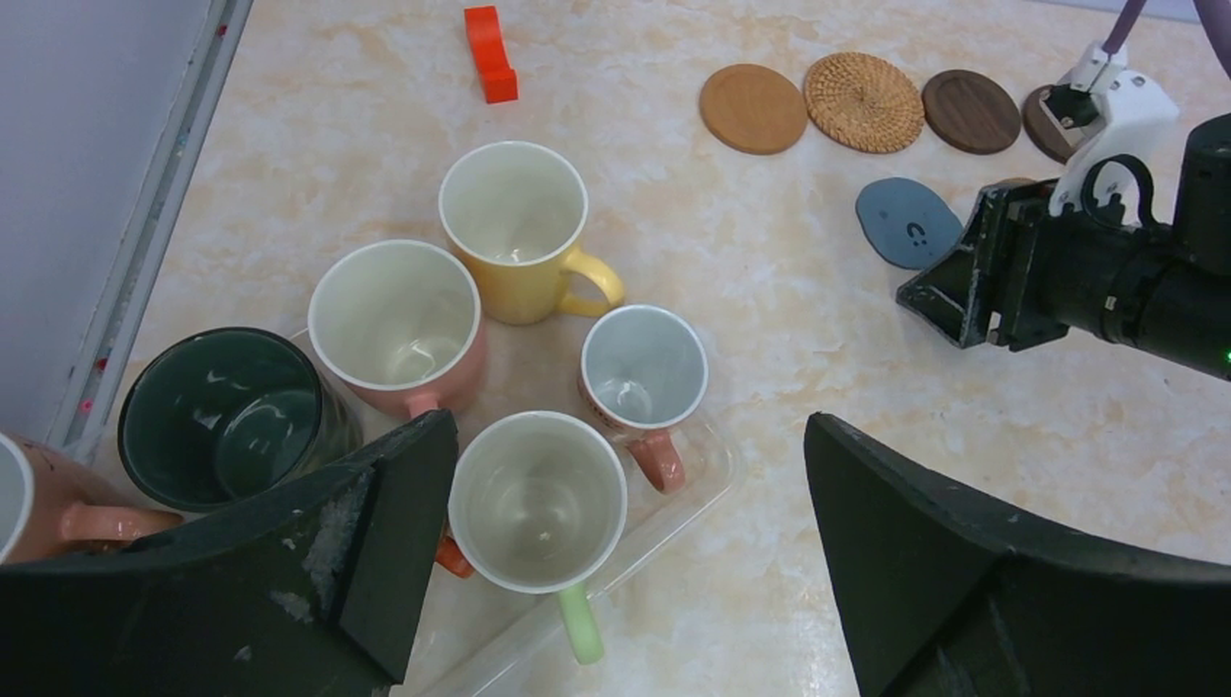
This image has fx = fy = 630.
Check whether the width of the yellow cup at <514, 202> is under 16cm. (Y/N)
Y.
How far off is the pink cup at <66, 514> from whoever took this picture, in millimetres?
Depth: 276mm.
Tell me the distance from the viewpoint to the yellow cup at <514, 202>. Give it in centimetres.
It's roughly 39cm from the lens.
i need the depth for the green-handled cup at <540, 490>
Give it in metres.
Somewhere near 0.39m.
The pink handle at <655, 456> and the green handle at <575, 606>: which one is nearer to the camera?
Looks like the green handle.
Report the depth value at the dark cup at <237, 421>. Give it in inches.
14in or so.
